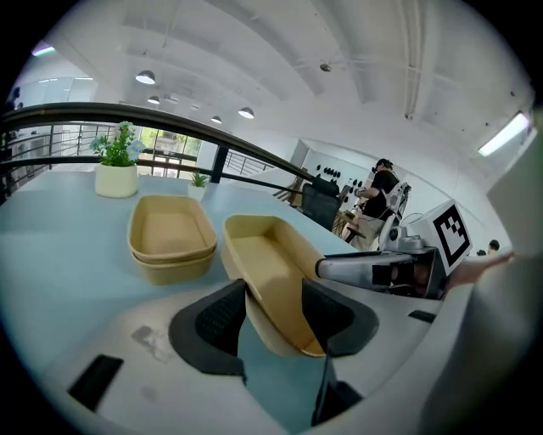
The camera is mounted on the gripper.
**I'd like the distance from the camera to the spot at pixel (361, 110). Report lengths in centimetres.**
It's 235.9 centimetres away.

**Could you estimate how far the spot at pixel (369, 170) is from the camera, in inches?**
That's 153.5 inches.

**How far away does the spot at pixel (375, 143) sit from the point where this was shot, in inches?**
The spot at pixel (375, 143) sits about 89.8 inches away.

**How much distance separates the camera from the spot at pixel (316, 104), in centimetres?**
Close to 311.5 centimetres.

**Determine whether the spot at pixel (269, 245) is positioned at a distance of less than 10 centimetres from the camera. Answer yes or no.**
No

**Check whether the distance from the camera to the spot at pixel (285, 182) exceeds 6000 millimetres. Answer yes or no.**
No

